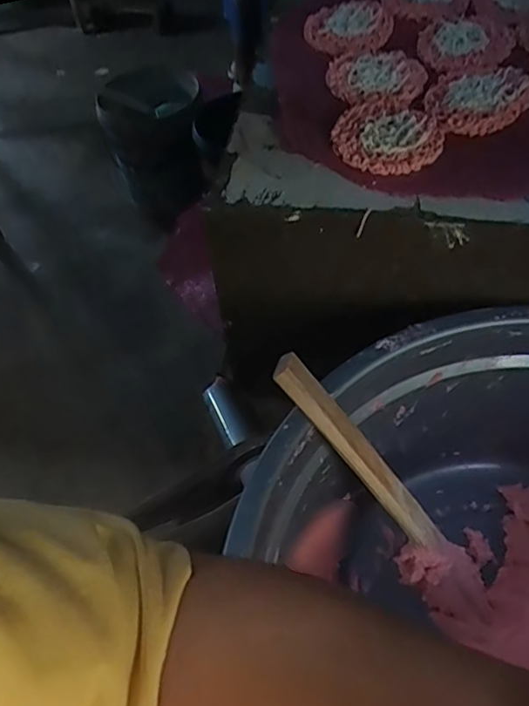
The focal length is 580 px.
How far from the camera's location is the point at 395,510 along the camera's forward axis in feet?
1.250

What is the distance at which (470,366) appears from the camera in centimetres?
42.3

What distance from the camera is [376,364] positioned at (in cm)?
38.8

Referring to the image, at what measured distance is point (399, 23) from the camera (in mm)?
498

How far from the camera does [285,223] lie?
38.3 centimetres

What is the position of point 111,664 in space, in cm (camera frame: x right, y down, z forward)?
(-4.6, 9.4, 17.5)

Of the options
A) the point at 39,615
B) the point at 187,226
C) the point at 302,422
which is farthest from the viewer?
the point at 187,226

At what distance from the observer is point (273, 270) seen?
0.419 metres

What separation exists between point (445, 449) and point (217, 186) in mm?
295

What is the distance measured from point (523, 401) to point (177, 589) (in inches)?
13.47

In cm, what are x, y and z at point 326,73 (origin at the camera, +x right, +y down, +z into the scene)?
(5.0, -22.4, 46.0)

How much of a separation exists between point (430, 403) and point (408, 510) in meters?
0.092

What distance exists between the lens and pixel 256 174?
400 millimetres

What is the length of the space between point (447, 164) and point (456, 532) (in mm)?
301

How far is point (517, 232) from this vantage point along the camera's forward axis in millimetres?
359

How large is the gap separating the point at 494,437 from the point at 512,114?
0.831ft

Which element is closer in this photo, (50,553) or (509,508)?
(50,553)

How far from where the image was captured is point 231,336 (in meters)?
0.505

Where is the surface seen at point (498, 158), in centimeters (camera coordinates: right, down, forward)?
(16.3, -13.5, 39.7)

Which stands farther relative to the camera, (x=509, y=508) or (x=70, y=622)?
(x=509, y=508)

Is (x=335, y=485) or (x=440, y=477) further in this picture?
(x=440, y=477)

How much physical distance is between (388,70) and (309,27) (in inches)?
4.07

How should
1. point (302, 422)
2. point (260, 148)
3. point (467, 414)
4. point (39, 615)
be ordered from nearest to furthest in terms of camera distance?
point (39, 615) → point (302, 422) → point (260, 148) → point (467, 414)
